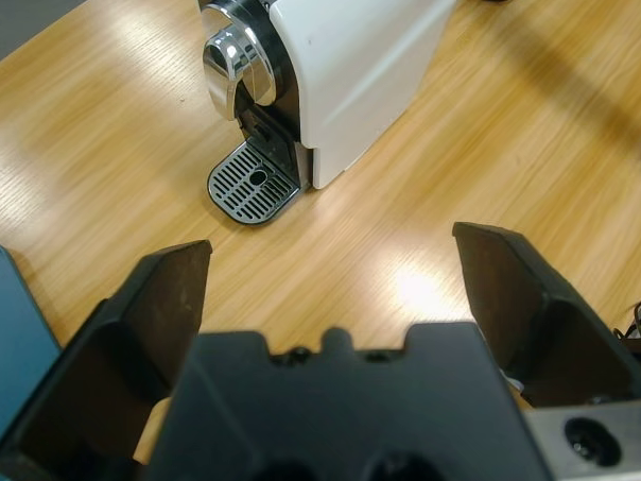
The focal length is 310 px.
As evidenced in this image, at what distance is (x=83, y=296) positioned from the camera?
332 mm

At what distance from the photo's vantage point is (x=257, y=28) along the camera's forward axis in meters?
0.201

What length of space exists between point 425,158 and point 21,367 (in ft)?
1.634

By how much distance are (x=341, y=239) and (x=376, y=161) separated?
0.362 feet

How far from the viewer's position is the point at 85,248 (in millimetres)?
346

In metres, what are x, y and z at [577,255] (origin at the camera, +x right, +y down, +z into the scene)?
(0.315, 0.018, 0.376)

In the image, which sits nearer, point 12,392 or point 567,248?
point 12,392

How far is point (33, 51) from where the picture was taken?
0.413 metres

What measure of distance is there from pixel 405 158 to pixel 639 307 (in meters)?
0.336

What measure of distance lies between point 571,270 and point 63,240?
22.99 inches

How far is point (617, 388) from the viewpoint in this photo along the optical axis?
5.8cm

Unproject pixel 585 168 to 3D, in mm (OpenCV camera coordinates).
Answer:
(348, -95, 411)

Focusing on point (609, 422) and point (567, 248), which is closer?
point (609, 422)

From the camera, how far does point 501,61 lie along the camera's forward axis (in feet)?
1.486

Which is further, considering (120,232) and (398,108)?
(398,108)

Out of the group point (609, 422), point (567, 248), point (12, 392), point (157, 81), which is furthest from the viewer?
point (157, 81)

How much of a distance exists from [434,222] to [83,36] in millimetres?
506

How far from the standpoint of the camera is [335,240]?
0.365 metres

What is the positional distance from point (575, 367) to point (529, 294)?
0.063 feet

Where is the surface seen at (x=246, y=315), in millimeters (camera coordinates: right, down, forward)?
(-79, 81, 335)

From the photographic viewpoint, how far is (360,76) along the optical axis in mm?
253

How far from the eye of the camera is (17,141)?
377mm

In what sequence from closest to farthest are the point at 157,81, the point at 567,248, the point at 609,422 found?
the point at 609,422 → the point at 567,248 → the point at 157,81
